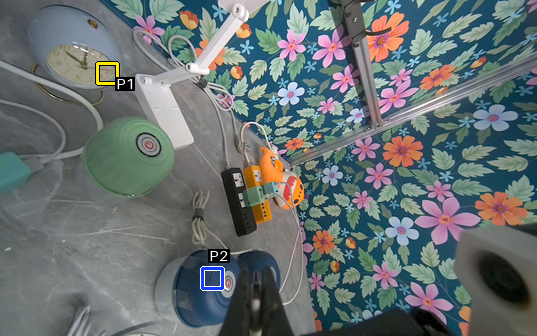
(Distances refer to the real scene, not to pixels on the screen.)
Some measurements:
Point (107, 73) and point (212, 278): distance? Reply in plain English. Straight line: 29.6 centimetres.
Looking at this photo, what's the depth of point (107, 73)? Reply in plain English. Close to 26.1 centimetres.
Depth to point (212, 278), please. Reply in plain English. Looks like 23.3 centimetres.
